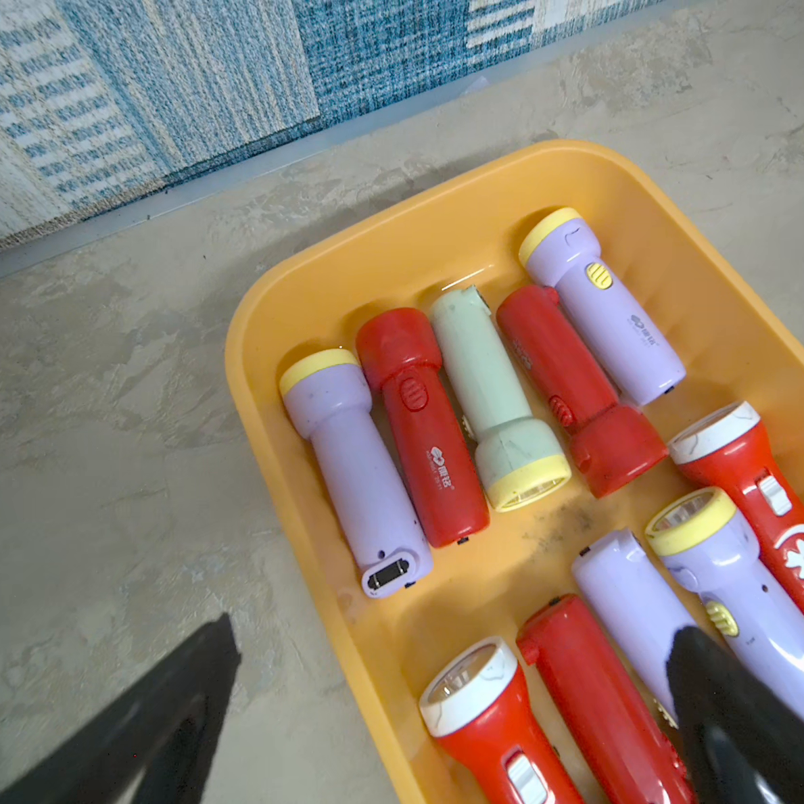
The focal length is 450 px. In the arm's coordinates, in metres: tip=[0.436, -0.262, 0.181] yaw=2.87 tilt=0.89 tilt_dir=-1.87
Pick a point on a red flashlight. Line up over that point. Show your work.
Red flashlight: at (615, 446)
Going straight down, the gripper lands at: (450, 626)
Gap right in the image ~ 0.083 m
Gap up in the image ~ 0.078 m
Image right, in the arm's axes = (cos(yaw), sin(yaw)) = (cos(2.87), sin(2.87)) = (-0.963, 0.268)
Image up, in the arm's axes = (-sin(yaw), cos(yaw)) = (-0.268, -0.963)
Move = gap right * image right + gap up * image up = 0.083 * (-0.963, 0.268) + 0.078 * (-0.268, -0.963) = (-0.101, -0.053) m
Goal = tip + move = (0.436, -0.262) + (-0.101, -0.053) = (0.335, -0.315) m
Distance to move = sqrt((-0.101)**2 + (-0.053)**2) = 0.114 m
Lined up before moving (within 0.02 m)? 0.114 >= 0.02, so no
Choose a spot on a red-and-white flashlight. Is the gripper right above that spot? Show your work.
Red-and-white flashlight: at (475, 705)
Going straight down, the gripper lands at: (450, 626)
Gap right in the image ~ 0.010 m
Gap up in the image ~ -0.027 m
Image right, in the arm's axes = (cos(yaw), sin(yaw)) = (cos(2.87), sin(2.87)) = (-0.963, 0.268)
Image up, in the arm's axes = (-sin(yaw), cos(yaw)) = (-0.268, -0.963)
Move = gap right * image right + gap up * image up = 0.010 * (-0.963, 0.268) + (-0.027) * (-0.268, -0.963) = (-0.002, 0.029) m
Goal = tip + move = (0.436, -0.262) + (-0.002, 0.029) = (0.434, -0.233) m
Distance to move = sqrt((-0.002)**2 + 0.029**2) = 0.029 m
Lined up (within 0.02 m)? 0.029 >= 0.02, so no
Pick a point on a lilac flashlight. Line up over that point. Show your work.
Lilac flashlight: at (322, 384)
Going straight down, the gripper lands at: (450, 626)
Gap right in the image ~ -0.067 m
Gap up in the image ~ 0.108 m
Image right, in the arm's axes = (cos(yaw), sin(yaw)) = (cos(2.87), sin(2.87)) = (-0.963, 0.268)
Image up, in the arm's axes = (-sin(yaw), cos(yaw)) = (-0.268, -0.963)
Move = gap right * image right + gap up * image up = -0.067 * (-0.963, 0.268) + 0.108 * (-0.268, -0.963) = (0.036, -0.122) m
Goal = tip + move = (0.436, -0.262) + (0.036, -0.122) = (0.472, -0.384) m
Distance to move = sqrt(0.036**2 + (-0.122)**2) = 0.127 m
Lined up before moving (within 0.02 m)? 0.127 >= 0.02, so no
